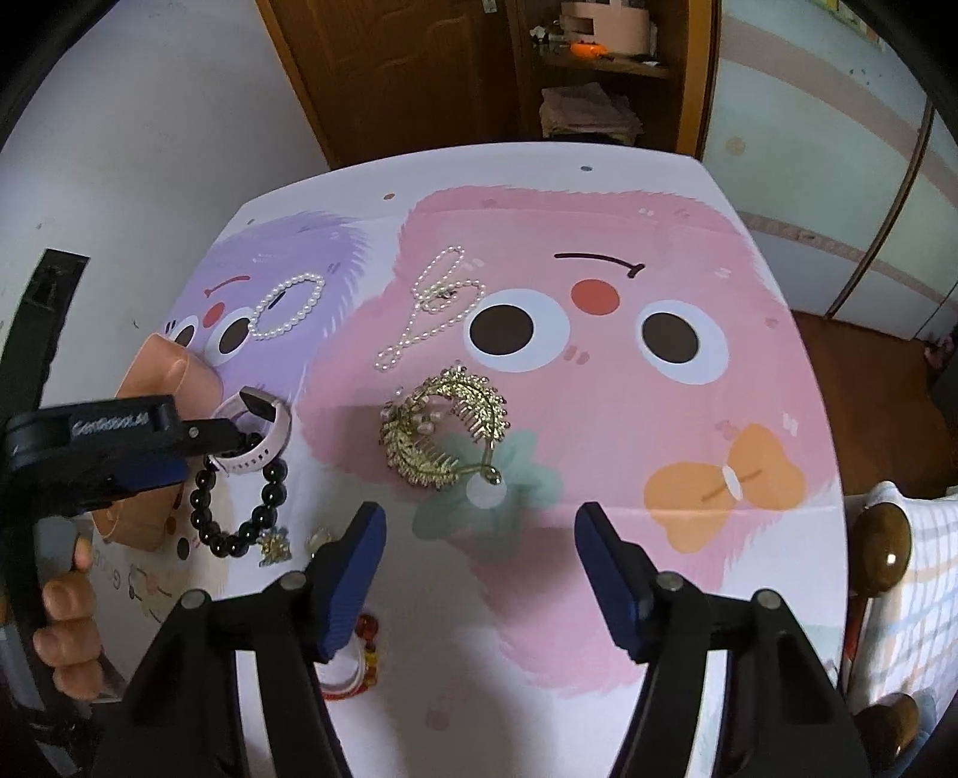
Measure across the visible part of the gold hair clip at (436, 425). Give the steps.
Actual size ≈ 7.3 cm
Opposite edges: (381, 430), (507, 420)
Apparent size = √((507 − 381)² + (430 − 420)²) = 126 px
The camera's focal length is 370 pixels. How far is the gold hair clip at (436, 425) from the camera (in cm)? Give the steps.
Distance from the camera = focal length × actual size ÷ apparent size = 370 × 7.3 ÷ 126 = 21.4 cm
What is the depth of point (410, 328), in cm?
24.1
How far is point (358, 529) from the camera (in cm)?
9.2
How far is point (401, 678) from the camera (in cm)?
14.9
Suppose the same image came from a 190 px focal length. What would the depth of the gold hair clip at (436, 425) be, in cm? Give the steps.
Distance from the camera = focal length × actual size ÷ apparent size = 190 × 7.3 ÷ 126 = 11.0 cm
